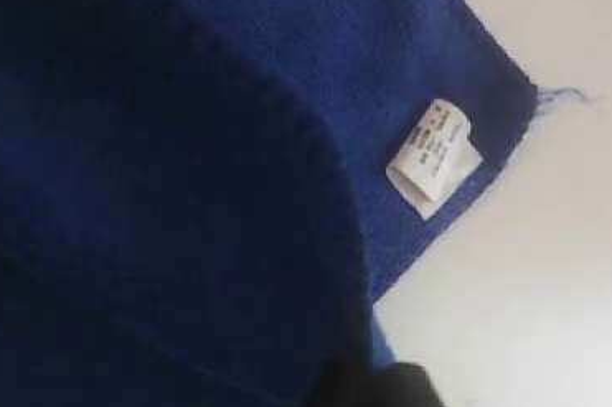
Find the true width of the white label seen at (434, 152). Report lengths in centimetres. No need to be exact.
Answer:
Best guess: 2 cm.
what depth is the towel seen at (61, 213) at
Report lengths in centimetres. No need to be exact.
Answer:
Somewhere near 15 cm.
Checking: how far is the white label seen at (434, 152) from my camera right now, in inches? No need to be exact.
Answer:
It's about 8 in away.
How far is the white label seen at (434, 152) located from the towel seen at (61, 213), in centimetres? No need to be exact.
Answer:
Estimated: 9 cm.
